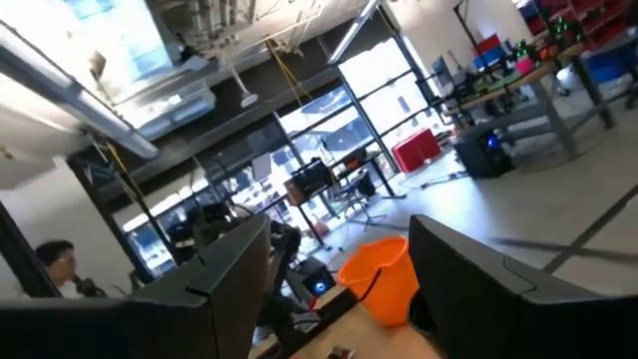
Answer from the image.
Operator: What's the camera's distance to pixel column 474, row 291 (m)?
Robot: approximately 0.070 meters
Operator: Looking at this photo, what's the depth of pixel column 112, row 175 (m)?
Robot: approximately 3.361 meters
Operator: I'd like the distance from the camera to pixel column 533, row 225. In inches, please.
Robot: approximately 79.2 inches
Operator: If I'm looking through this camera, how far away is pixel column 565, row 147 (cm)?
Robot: approximately 258.0 centimeters
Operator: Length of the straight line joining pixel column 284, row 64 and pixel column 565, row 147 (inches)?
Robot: approximately 116.1 inches
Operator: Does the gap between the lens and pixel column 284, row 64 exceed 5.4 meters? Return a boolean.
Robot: false
